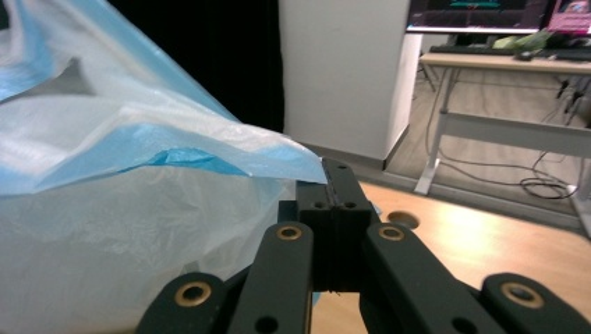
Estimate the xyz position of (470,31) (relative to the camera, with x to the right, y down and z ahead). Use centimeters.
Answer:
(88.7, -68.5, 151.9)

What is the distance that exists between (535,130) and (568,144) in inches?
6.20

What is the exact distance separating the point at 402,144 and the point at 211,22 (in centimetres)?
155.4

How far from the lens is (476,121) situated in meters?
1.68

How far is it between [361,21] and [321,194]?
1.77 m

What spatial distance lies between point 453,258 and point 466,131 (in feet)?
5.08

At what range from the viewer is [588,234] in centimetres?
136.3

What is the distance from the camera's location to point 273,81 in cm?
187.8

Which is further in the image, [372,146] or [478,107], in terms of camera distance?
[478,107]

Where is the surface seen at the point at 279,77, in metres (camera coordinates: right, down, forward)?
(-0.096, -0.561, 1.900)

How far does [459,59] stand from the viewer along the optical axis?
1.38 m

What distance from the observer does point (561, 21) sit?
1389 mm

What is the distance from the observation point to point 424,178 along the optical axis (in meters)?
1.76

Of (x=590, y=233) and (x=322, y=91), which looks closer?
(x=590, y=233)

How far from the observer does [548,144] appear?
1.57 metres

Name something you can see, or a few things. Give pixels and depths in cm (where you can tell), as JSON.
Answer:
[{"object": "bag", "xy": [140, 152]}, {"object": "table", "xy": [446, 223], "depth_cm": 47.6}]

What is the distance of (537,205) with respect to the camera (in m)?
1.58

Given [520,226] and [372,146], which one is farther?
[372,146]
